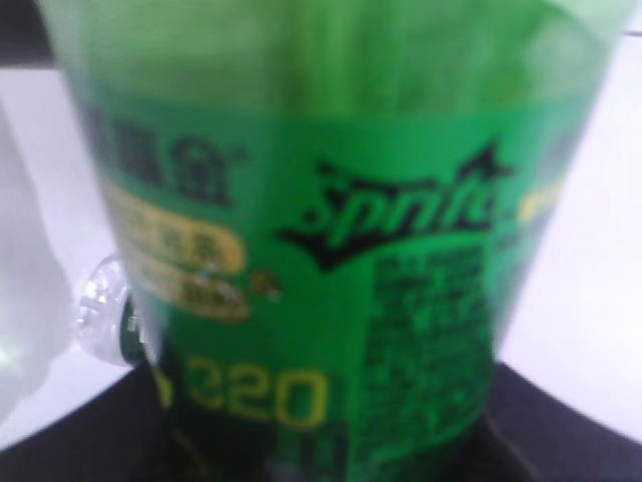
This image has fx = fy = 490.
Judging by eye, the spot at (33, 248) is 19.9 cm from the camera.
The spot at (84, 356) and the spot at (21, 426) differ in depth, and the closer of them is the spot at (21, 426).
The distance from the camera to the spot at (101, 287) is 23.9 cm.
The depth of the spot at (505, 420) is 6.8 cm.
In the real scene, the spot at (505, 420) and the spot at (84, 356) are separated by 22.9 cm, point to point.
In camera coordinates, the spot at (457, 466) has a depth of 6.7 cm.
The scene depth at the spot at (501, 385) is 7.8 cm.
